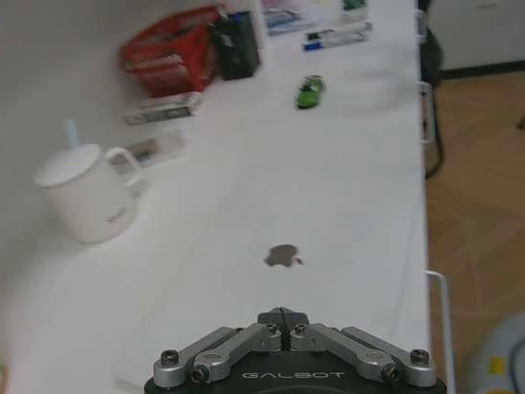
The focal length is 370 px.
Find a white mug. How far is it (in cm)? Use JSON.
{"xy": [93, 201], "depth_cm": 43.1}
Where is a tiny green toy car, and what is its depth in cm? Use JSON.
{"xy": [312, 87], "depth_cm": 61.4}
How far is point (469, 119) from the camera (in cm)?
195.1
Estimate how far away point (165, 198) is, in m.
0.495
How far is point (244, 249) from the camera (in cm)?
36.8
